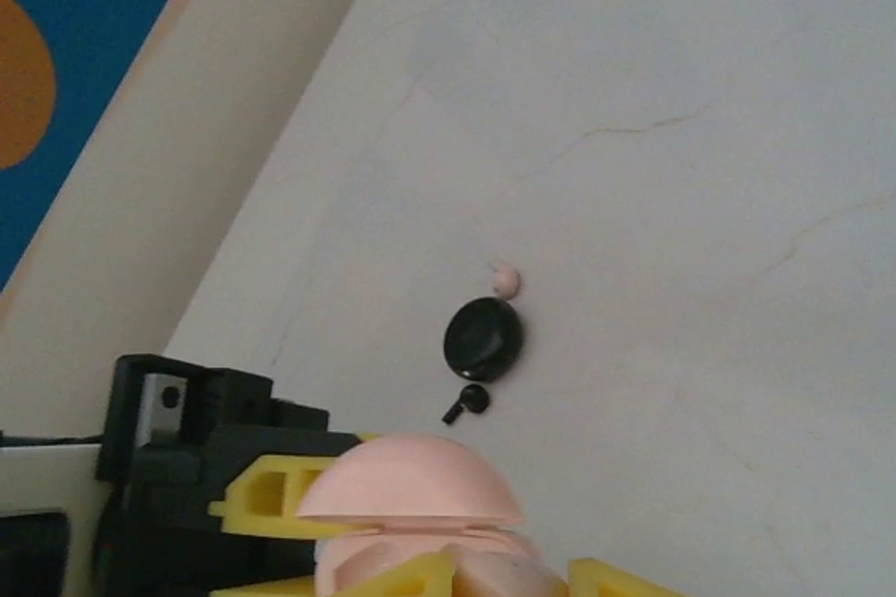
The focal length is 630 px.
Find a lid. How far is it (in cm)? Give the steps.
Position in the image: (422, 481)
Endpoints: (318, 477), (506, 482)
Apparent size = sqrt((506 - 318)**2 + (482 - 477)**2) = 188 px
Real size ~ 3.8 cm
Distance = focal length * real size / apparent size = 630 * 3.8 / 188 = 12.7 cm
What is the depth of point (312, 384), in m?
0.453
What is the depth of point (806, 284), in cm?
26.8
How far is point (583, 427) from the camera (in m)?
0.307
